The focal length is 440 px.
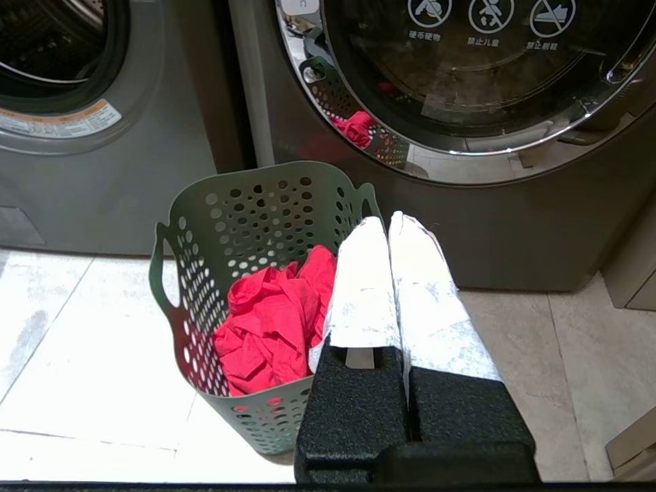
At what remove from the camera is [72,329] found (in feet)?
2.87

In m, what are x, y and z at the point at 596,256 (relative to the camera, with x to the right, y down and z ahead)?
(0.498, 0.019, 0.804)

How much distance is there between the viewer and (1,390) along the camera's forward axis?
2.616 feet

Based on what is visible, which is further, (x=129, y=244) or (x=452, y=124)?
(x=129, y=244)

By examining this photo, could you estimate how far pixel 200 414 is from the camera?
2.480ft

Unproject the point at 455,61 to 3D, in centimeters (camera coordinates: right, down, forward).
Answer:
(16.5, -24.0, 57.3)

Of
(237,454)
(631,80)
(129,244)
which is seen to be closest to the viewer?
(631,80)

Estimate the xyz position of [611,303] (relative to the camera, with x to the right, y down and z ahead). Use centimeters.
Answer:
(58.0, 11.8, 88.6)

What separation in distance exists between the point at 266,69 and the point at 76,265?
640 millimetres

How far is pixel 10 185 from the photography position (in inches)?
33.70

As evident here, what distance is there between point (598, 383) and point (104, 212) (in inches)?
38.27

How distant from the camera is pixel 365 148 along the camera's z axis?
0.68 m

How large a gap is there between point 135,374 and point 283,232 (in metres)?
0.36

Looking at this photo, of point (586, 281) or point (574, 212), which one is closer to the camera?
point (574, 212)

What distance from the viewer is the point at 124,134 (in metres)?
0.75

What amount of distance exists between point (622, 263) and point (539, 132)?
41.4cm

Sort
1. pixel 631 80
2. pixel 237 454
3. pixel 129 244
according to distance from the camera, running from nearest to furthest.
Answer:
pixel 631 80, pixel 237 454, pixel 129 244

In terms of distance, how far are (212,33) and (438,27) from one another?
0.32 metres

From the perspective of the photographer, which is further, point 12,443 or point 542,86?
point 12,443

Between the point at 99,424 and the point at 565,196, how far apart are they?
847 mm

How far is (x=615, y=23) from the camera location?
52.2cm

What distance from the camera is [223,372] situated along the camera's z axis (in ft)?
2.25

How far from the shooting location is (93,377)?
2.644 feet
